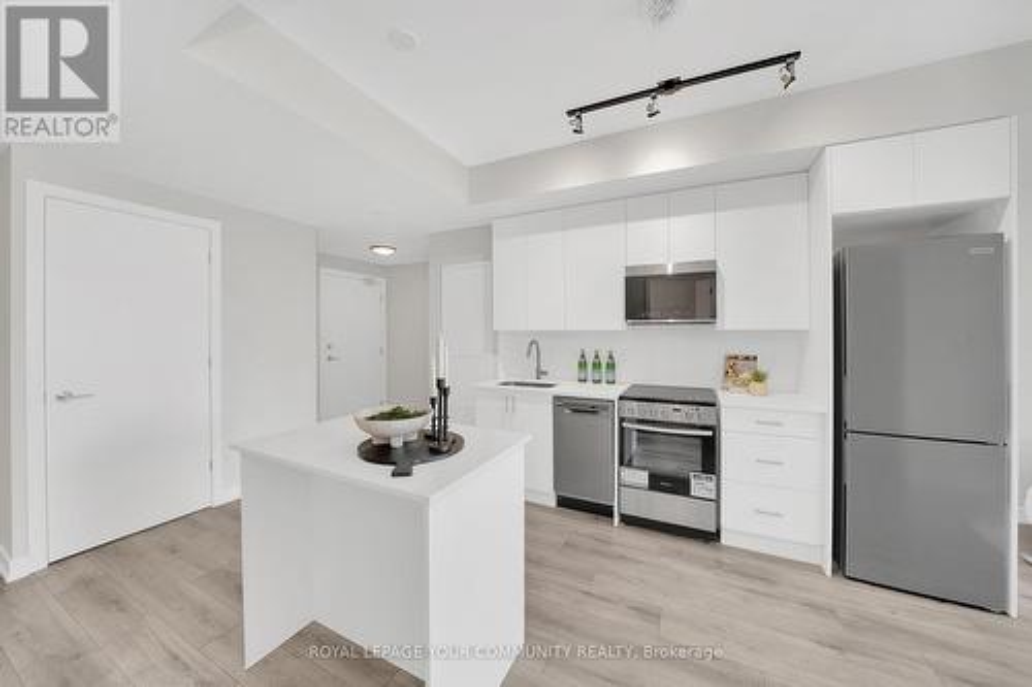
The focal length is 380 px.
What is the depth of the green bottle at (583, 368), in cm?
355.1
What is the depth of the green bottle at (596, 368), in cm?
349.6
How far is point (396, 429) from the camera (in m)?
1.417
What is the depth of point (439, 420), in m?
1.531
